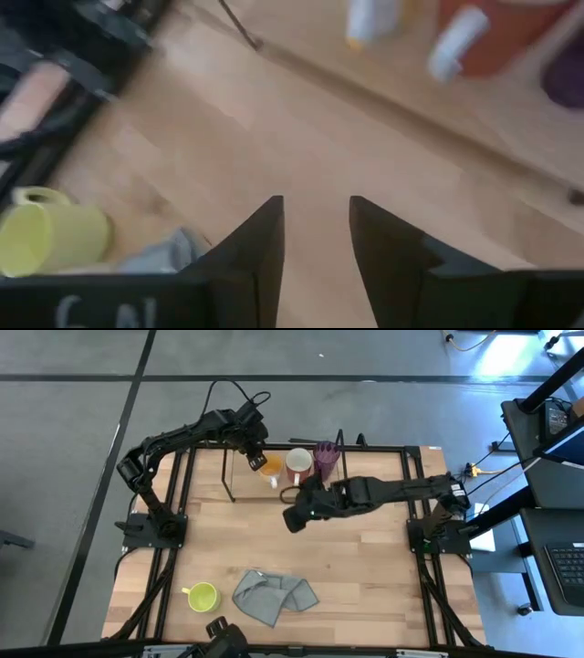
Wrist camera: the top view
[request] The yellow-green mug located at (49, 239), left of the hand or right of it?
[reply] left
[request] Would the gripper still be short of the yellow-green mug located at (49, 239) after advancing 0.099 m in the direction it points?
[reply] yes
